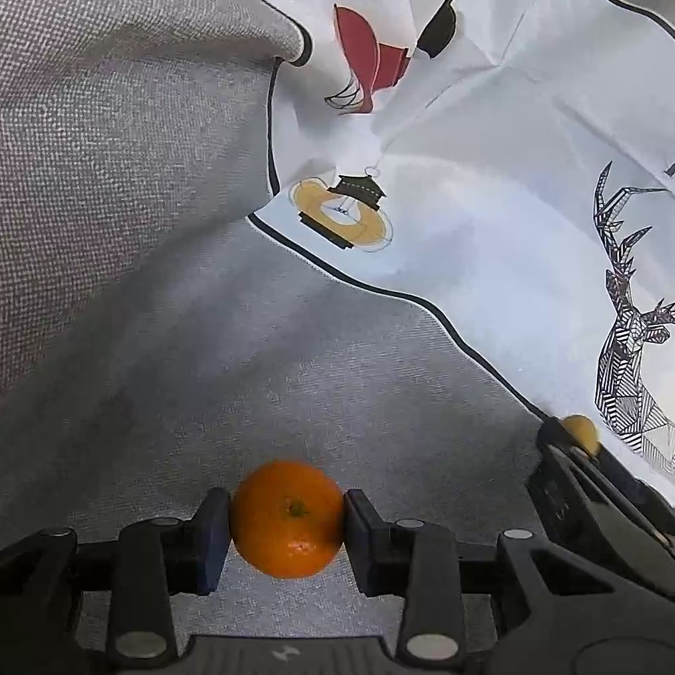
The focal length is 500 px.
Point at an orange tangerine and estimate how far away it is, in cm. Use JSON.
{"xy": [289, 519], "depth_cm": 13.3}
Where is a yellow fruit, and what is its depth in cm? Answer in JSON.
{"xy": [582, 430], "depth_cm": 23.2}
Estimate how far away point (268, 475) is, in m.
0.14
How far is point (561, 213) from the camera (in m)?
0.30
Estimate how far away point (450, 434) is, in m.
0.24
